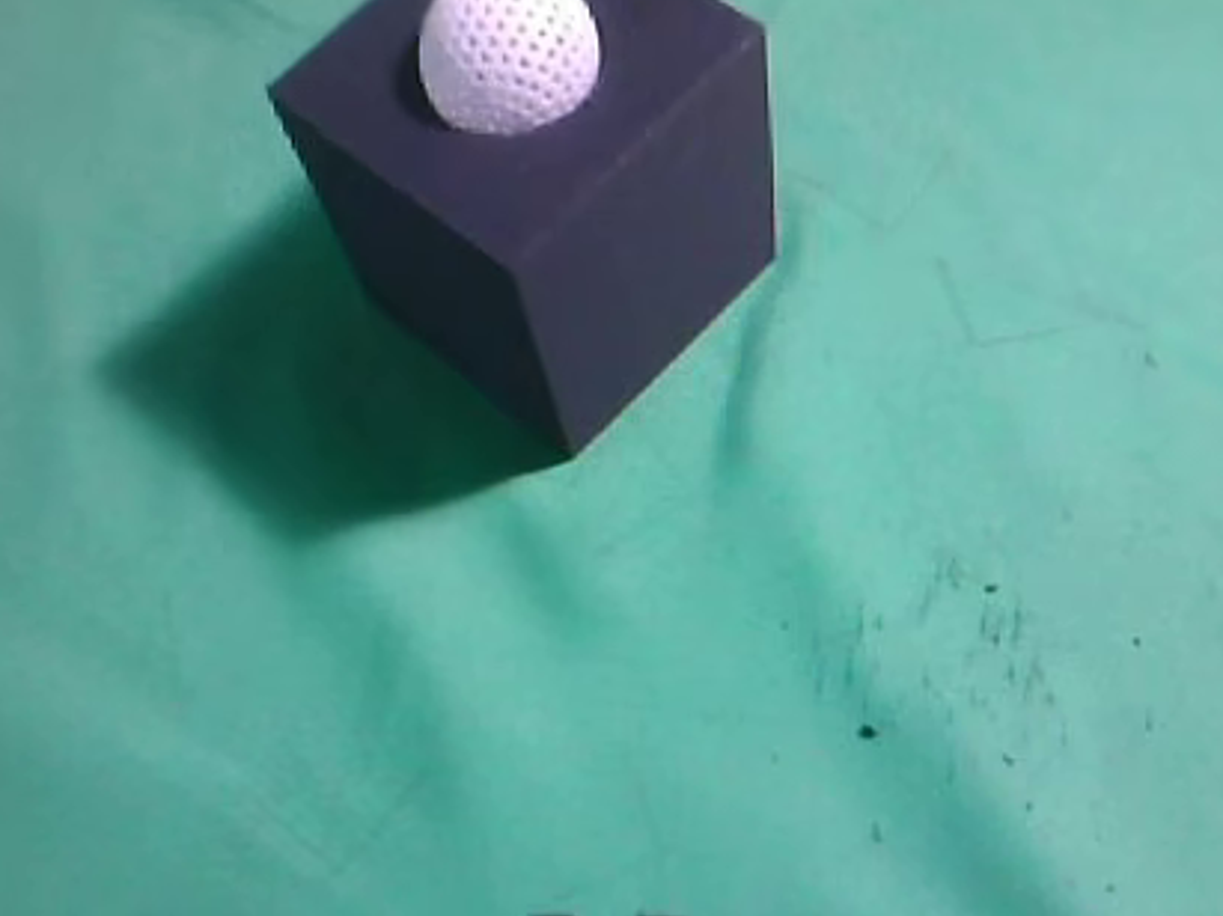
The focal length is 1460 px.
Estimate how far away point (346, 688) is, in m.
0.36
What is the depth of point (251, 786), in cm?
35.3
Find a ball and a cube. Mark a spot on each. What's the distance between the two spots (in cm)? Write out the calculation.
Ball: at (510, 46), depth ≈ 31.4 cm
Cube: at (540, 194), depth ≈ 31.2 cm
Offset in the image plane ≈ 3.3 cm
Depth offset = 31.4 − 31.2 = 0.2 cm
Straight-line distance = √(offset in the image plane² + depth offset²) = √(3.3² + 0.2²) = 3.3 cm
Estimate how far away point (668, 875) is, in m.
0.33
